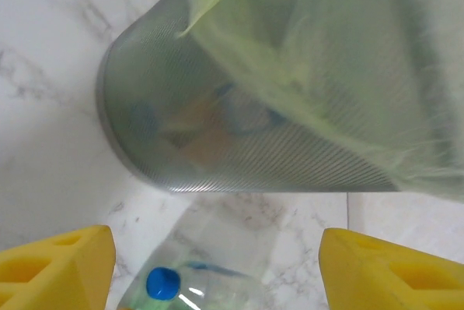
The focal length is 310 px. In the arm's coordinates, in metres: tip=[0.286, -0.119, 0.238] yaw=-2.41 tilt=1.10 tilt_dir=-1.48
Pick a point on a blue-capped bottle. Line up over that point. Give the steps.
Blue-capped bottle: at (200, 289)
Going straight down, the gripper lands at: (3, 234)
Error right in the picture ≈ 0.225 m
Error up in the picture ≈ -0.064 m
Picture right, in the arm's axes = (cos(yaw), sin(yaw)) = (cos(-2.41), sin(-2.41)) = (-0.744, -0.668)
Picture up, in the arm's axes = (-sin(yaw), cos(yaw)) = (0.668, -0.744)
Move = error right × picture right + error up × picture up = 0.225 × (-0.744, -0.668) + (-0.064) × (0.668, -0.744) = (-0.210, -0.103) m
New position = tip + move = (0.286, -0.119) + (-0.210, -0.103) = (0.076, -0.222) m
Distance to move = √((-0.210)² + (-0.103)²) = 0.234 m
Already lined up (within 0.02 m)? 0.234 ≥ 0.02, so no
